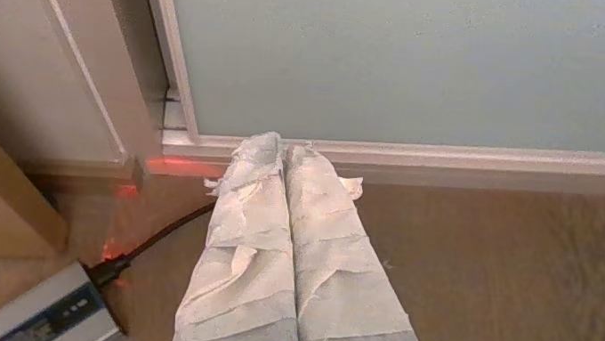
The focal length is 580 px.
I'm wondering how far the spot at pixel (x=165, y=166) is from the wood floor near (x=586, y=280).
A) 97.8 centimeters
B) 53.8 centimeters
B
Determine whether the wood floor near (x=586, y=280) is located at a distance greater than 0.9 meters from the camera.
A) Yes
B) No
B
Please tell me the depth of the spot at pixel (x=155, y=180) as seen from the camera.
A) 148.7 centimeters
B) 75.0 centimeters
B
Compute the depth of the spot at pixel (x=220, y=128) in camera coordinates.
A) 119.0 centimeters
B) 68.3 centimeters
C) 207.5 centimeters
B
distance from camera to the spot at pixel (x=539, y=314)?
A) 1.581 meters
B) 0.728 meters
B
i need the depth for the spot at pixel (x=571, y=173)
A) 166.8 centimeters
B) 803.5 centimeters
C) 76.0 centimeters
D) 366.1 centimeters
C
